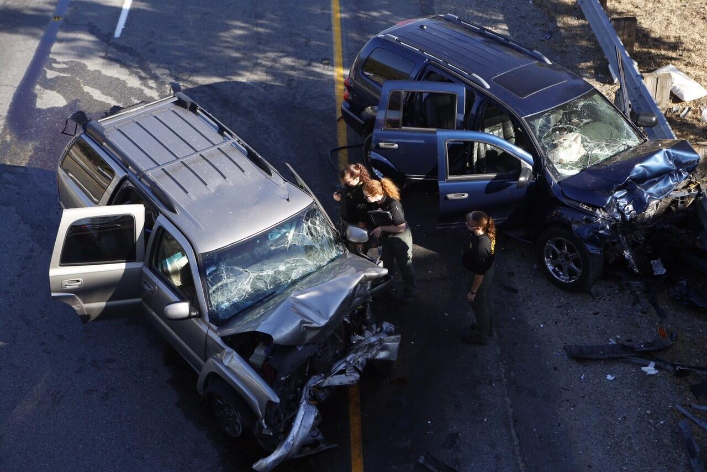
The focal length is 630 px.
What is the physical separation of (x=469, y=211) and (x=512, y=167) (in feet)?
2.44

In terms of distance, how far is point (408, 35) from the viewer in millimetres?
8977

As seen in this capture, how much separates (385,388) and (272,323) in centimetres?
179

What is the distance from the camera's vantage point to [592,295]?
7.59 m

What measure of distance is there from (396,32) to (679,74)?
17.3 feet

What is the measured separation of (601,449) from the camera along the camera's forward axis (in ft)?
19.9

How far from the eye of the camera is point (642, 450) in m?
6.03

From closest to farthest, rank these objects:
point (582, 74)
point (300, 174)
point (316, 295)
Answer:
1. point (316, 295)
2. point (300, 174)
3. point (582, 74)

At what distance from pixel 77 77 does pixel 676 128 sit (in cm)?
1018

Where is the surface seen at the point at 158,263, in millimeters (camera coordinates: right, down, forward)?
(-1962, 280, 6316)

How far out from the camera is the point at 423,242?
845 centimetres

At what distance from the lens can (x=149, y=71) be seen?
11.4m

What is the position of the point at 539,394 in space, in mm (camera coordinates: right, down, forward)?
(1954, 1665, 6590)

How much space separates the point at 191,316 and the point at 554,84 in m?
5.36

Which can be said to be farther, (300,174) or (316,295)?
(300,174)

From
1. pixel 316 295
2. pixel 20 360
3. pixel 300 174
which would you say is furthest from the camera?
pixel 300 174

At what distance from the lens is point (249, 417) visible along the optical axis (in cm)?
563

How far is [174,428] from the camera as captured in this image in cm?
624

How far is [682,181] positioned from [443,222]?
9.21 ft

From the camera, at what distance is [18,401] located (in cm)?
642

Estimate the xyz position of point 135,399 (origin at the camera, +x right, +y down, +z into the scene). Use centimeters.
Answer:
(-225, 168, 648)

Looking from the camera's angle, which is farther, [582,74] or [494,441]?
[582,74]
